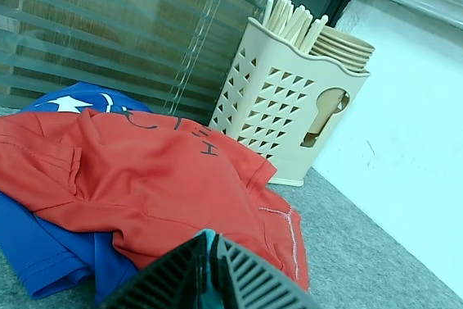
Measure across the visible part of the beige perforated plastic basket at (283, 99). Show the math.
True span ≈ 15.0 cm
Edges: (225, 82), (330, 132)
Span in the image = √((330 - 225)² + (132 - 82)²) = 116 px
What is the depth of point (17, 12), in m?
0.350
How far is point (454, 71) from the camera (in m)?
0.465
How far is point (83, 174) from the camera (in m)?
0.255
